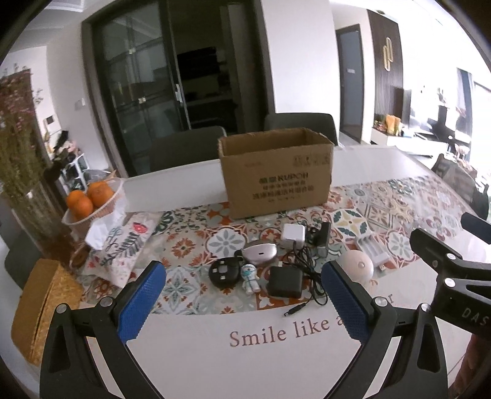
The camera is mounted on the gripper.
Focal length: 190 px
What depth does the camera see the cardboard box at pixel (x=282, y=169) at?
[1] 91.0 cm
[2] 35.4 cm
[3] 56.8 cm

[2] 35.4 cm

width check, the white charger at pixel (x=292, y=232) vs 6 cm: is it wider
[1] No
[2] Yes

[1] No

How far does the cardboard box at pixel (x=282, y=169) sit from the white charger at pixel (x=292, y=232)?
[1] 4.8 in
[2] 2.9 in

[1] 4.8 in

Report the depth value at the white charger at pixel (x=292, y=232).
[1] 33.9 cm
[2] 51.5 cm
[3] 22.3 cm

[1] 33.9 cm

